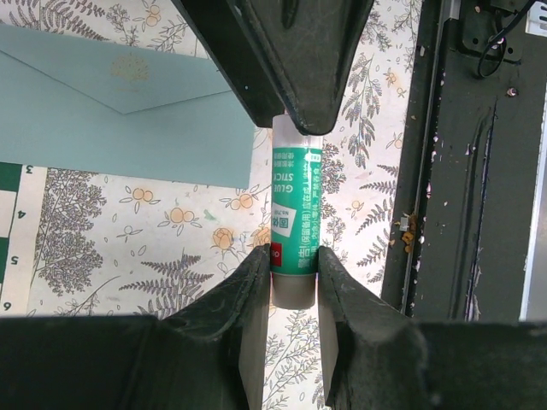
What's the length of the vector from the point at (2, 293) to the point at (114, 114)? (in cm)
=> It's about 17.0 cm.
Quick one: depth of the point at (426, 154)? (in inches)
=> Close to 14.0 in.
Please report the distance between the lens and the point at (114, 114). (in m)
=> 0.318 m from the camera.
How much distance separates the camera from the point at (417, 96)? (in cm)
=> Around 35.6 cm.
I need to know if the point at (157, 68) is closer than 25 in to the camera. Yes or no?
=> yes
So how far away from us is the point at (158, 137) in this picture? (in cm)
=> It's 32.2 cm away.
